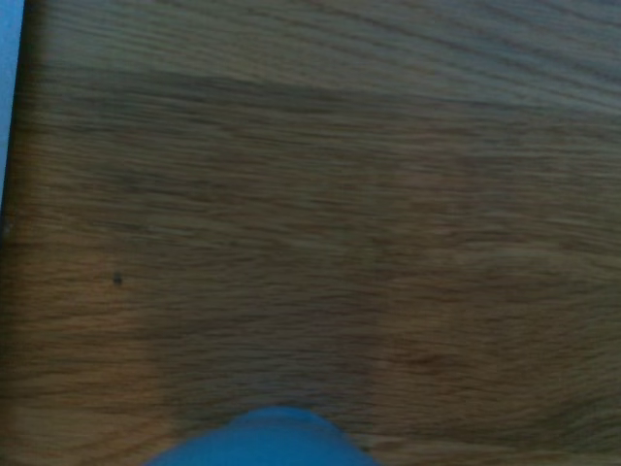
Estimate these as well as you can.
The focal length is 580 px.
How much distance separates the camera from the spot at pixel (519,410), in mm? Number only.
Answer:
183
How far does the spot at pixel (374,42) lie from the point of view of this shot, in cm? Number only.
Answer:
18.6
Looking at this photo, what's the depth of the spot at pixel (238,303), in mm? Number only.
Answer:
183
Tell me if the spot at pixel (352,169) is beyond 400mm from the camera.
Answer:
Nope.
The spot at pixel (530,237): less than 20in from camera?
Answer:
Yep.
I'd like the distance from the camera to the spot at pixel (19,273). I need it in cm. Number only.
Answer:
18.2
